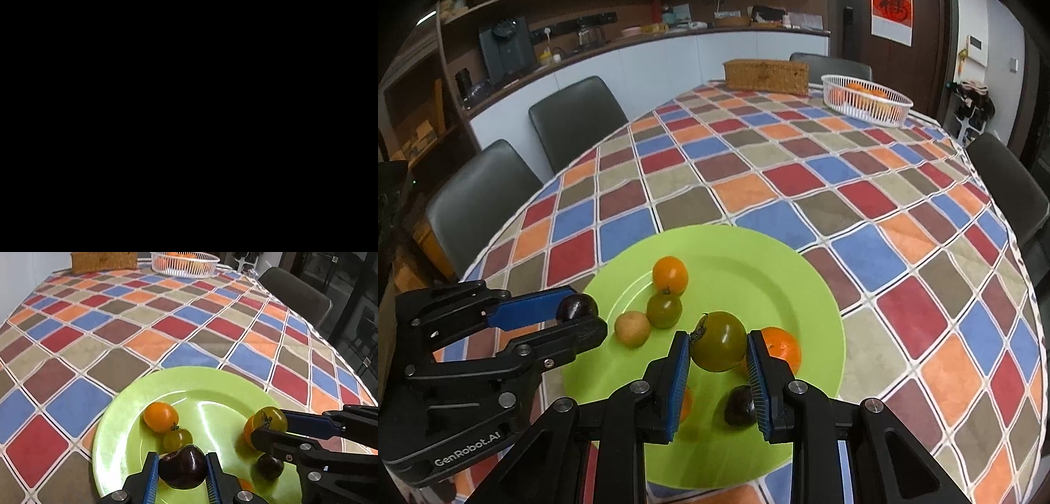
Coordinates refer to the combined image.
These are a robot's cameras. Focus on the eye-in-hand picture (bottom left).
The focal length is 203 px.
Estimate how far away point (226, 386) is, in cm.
24.6
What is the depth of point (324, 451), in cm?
9.2
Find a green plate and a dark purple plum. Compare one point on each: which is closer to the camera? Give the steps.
Green plate: at (118, 427), depth ≈ 19.1 cm
Dark purple plum: at (183, 471), depth ≈ 10.4 cm
Depths: 10.4 < 19.1
Closer to the camera: dark purple plum
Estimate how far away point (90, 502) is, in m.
0.16
